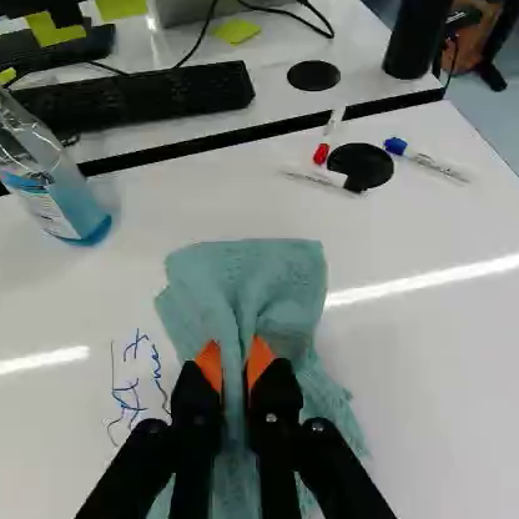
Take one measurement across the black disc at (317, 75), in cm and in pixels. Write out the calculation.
True size ≈ 8.8 cm
Endpoints: (287, 75), (339, 75)
Apparent size = 339 - 287 = 52 px
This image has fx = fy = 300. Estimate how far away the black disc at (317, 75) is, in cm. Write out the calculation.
Distance from the camera = focal length · true size / apparent size = 300 · 8.8 / 52 = 50.8 cm
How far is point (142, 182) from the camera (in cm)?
43.4
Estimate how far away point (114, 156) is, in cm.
45.8
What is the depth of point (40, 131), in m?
0.288
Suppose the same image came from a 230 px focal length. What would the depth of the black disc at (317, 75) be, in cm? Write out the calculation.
Distance from the camera = focal length · true size / apparent size = 230 · 8.8 / 52 = 38.9 cm
